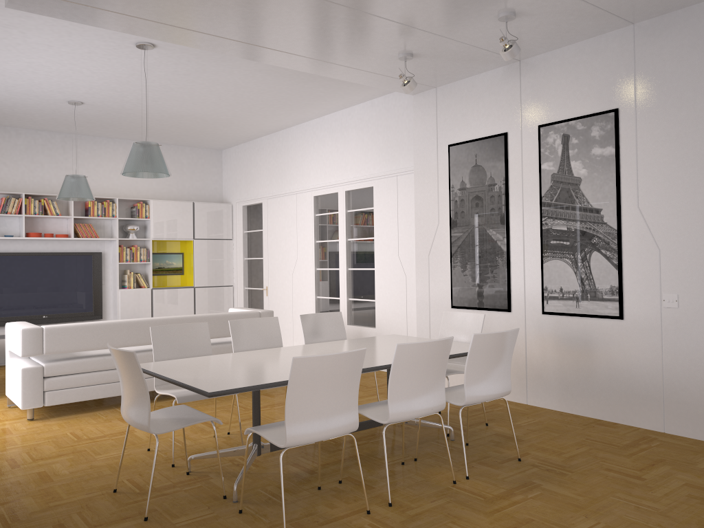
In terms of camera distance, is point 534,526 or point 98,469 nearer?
point 534,526

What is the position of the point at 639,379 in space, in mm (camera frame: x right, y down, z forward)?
(2360, 1055, 5000)

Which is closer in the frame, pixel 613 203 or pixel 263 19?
pixel 263 19

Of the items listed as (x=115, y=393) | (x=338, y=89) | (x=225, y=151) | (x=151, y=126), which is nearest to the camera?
(x=115, y=393)

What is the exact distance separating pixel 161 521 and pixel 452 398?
6.41 ft

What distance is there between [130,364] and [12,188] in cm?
710

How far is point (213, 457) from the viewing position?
408 centimetres

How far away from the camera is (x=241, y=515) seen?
339 centimetres

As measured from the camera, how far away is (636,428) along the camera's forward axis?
4.97 m

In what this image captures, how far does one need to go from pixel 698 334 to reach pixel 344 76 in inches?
159

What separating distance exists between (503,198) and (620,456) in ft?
8.76

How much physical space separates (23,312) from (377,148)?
5791 millimetres

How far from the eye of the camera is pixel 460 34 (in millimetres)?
5206

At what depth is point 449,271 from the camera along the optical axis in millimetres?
6638

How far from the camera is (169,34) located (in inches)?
200

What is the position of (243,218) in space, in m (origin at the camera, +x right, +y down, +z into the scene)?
(-1.90, -0.58, 10.69)

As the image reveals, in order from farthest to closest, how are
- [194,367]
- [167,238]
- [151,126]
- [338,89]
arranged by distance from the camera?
[167,238] > [151,126] > [338,89] > [194,367]

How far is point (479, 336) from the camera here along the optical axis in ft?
12.8

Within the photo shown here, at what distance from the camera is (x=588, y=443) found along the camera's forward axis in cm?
459

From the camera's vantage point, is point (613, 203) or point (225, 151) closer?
point (613, 203)

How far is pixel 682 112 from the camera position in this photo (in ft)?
15.5

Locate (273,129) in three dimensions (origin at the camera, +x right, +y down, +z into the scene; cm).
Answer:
(-124, -192, 960)

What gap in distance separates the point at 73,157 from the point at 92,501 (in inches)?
289
